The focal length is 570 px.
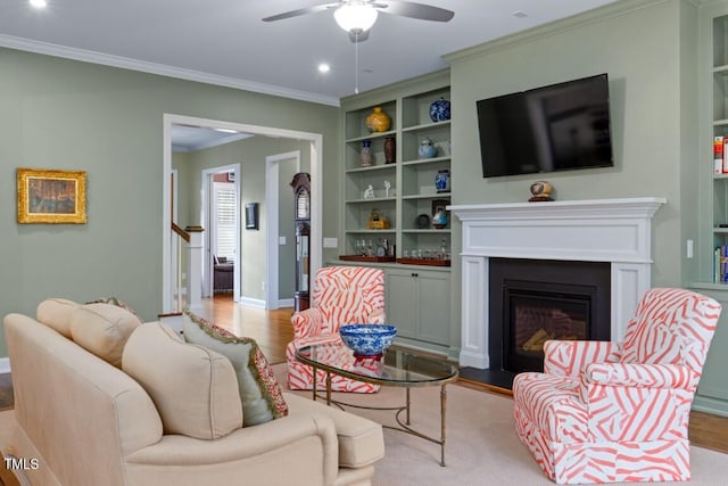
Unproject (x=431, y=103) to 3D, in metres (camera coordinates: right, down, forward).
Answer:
(0.71, -1.46, 5.97)

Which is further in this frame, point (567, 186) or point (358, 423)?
point (567, 186)

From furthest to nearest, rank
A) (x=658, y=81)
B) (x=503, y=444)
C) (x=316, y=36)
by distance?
(x=316, y=36) → (x=658, y=81) → (x=503, y=444)

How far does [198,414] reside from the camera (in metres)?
1.73

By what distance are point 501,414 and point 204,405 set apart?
8.17ft

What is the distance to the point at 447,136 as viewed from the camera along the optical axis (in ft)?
19.1

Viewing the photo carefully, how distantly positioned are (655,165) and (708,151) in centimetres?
41

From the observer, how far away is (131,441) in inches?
64.7

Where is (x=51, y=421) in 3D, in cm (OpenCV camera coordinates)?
(-123, 70, 224)

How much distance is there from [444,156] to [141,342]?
170 inches

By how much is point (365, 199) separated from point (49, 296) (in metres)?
3.26

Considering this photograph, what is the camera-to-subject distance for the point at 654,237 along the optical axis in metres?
3.81

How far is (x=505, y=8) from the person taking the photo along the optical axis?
3.99m

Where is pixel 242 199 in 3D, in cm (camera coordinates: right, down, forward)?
(-196, -70, 925)

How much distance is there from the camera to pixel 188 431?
69.1 inches

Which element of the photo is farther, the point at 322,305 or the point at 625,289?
the point at 322,305

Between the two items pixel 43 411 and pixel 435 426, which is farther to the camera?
pixel 435 426

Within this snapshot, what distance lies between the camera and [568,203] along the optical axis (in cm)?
412

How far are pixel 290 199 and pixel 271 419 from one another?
706 cm

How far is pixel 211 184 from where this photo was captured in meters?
10.2

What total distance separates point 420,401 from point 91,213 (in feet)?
10.6

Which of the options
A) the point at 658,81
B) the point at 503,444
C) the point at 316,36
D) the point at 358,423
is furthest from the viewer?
the point at 316,36

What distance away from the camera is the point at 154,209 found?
530cm
